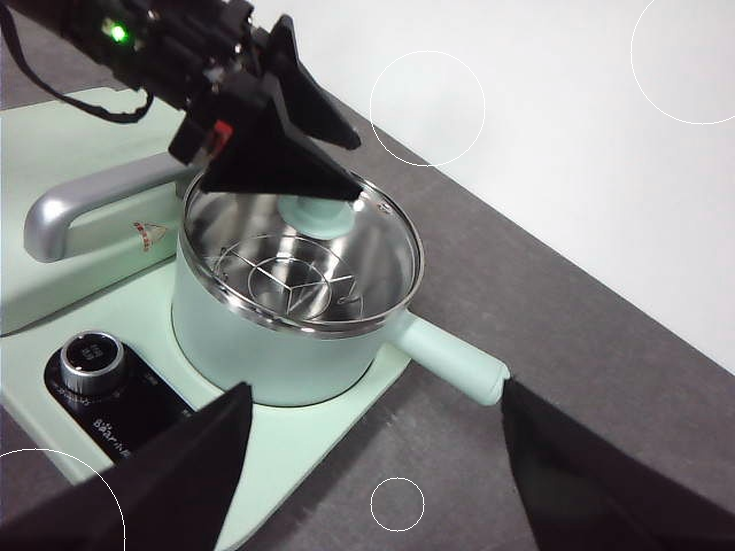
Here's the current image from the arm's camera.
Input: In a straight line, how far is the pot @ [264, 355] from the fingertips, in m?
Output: The pot @ [264, 355] lies roughly 0.187 m from the fingertips.
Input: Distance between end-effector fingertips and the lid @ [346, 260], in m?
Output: The Euclidean distance from the gripper fingertips to the lid @ [346, 260] is 0.265 m.
